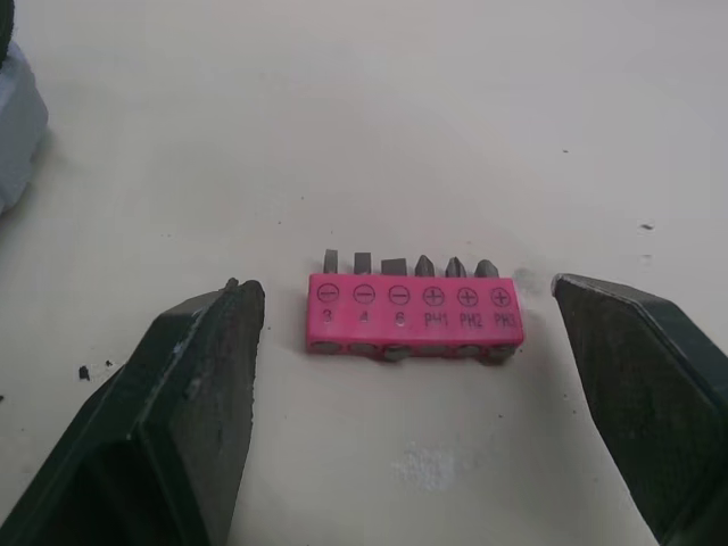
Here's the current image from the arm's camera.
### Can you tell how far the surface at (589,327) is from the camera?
About 3.3 inches.

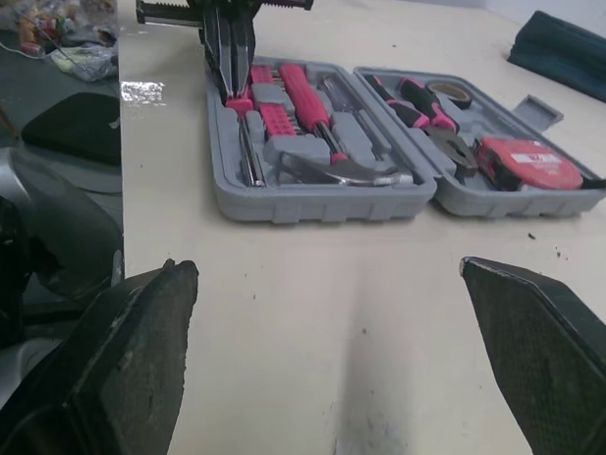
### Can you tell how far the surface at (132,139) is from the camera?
About 9.1 inches.

